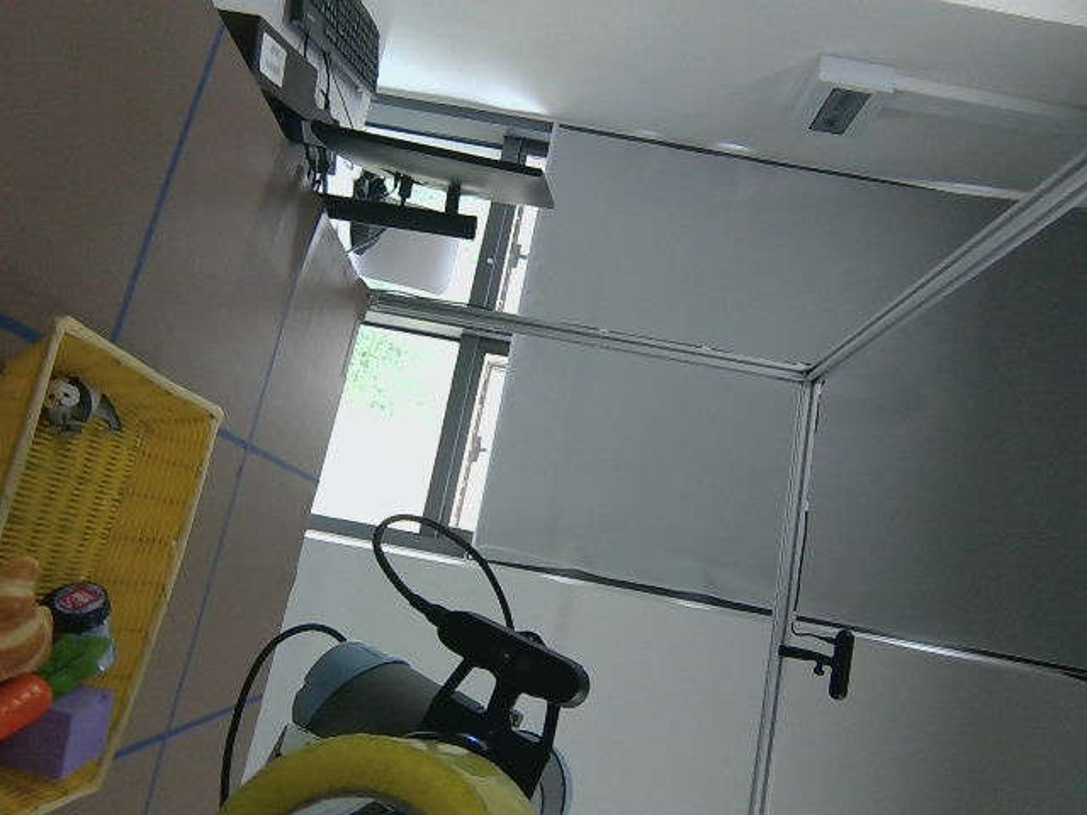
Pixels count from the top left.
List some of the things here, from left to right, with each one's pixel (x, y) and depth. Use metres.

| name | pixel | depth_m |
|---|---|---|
| orange carrot | [24, 698] | 0.630 |
| small animal figurine | [70, 403] | 0.637 |
| purple block | [73, 732] | 0.678 |
| jar with black lid | [82, 608] | 0.699 |
| yellow basket | [116, 511] | 0.795 |
| black box | [281, 72] | 1.079 |
| black monitor | [450, 170] | 1.150 |

